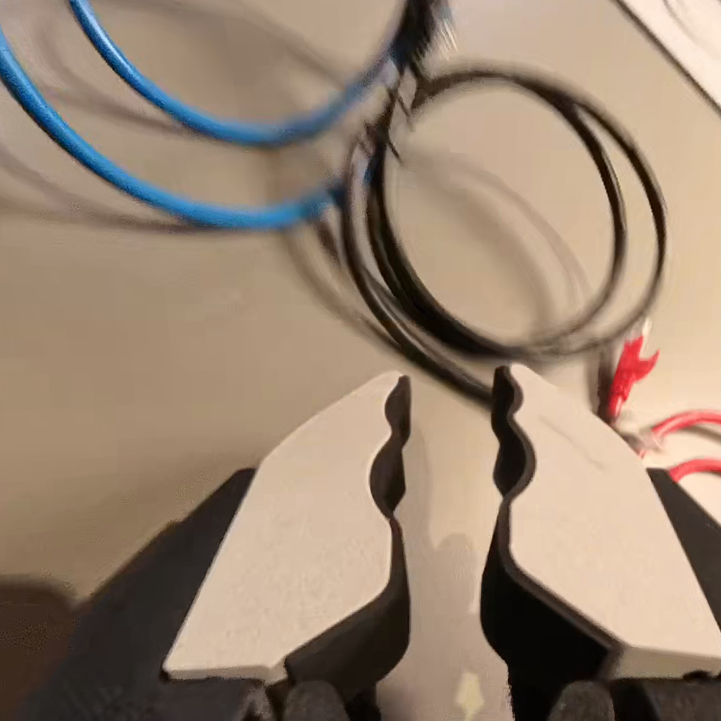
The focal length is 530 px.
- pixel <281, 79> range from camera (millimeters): 245
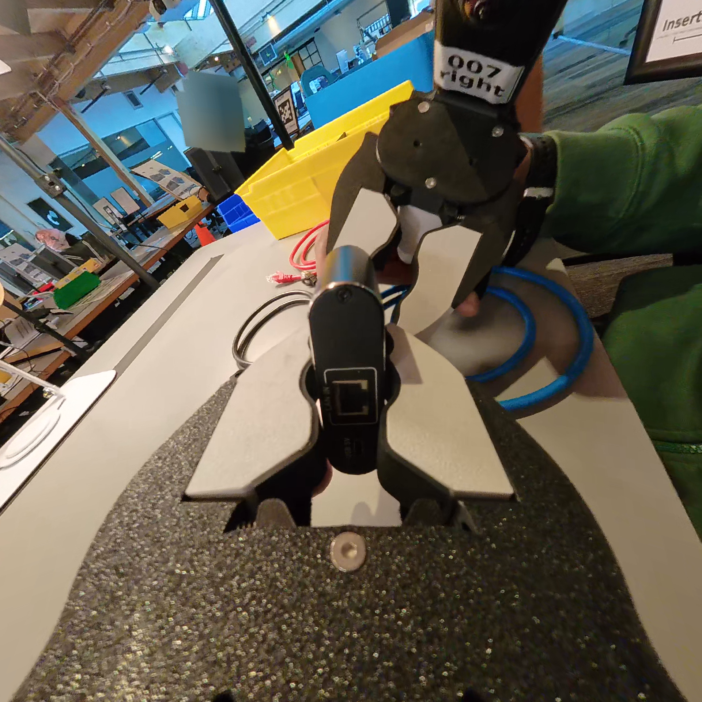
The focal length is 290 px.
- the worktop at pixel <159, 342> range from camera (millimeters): 473
